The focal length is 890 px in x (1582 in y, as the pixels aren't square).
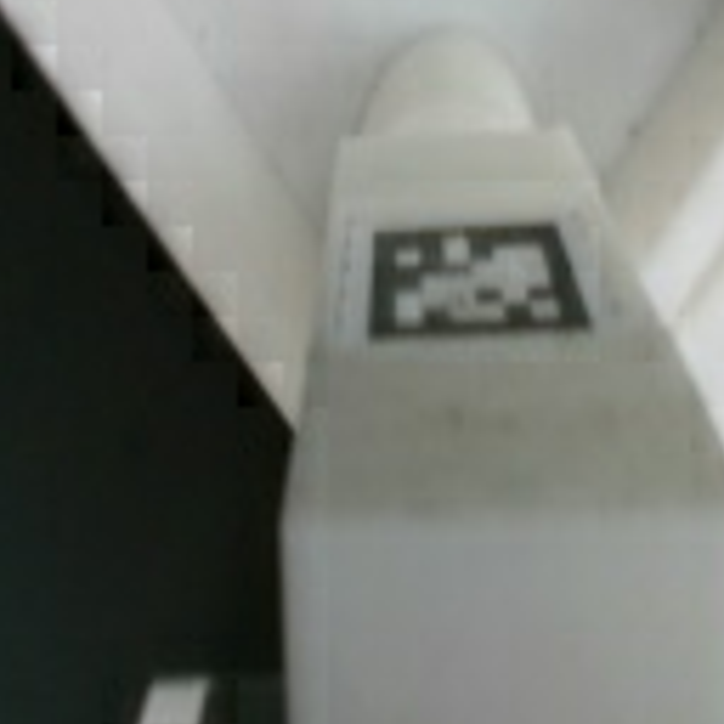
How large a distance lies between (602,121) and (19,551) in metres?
0.120

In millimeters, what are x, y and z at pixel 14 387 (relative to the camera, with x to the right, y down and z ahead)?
(-64, 2, 172)

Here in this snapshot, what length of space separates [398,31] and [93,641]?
93 millimetres

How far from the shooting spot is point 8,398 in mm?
173

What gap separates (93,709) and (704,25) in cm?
13.9

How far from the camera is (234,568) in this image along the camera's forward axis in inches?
7.02

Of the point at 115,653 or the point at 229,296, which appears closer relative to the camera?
the point at 229,296

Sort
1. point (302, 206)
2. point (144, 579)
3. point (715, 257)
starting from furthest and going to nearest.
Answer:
point (144, 579)
point (302, 206)
point (715, 257)

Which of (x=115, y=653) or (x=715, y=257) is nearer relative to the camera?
(x=715, y=257)

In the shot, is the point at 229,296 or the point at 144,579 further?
the point at 144,579

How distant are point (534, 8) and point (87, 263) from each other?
0.274 feet

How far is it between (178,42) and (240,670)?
7.4 centimetres

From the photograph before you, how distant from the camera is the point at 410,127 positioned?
0.128 meters

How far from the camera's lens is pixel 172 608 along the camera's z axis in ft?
0.595

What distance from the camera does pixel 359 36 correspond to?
0.148 m

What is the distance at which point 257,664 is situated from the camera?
7.21 inches

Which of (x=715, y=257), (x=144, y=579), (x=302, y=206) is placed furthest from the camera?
(x=144, y=579)

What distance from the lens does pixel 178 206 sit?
0.429 ft

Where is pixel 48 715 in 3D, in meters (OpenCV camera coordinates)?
(-0.063, 0.040, 0.190)

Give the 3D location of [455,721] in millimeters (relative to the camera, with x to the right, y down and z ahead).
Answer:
(6, 14, 61)

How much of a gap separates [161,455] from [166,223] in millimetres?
49

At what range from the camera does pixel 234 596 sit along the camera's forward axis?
180 mm

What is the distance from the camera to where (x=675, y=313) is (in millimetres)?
128
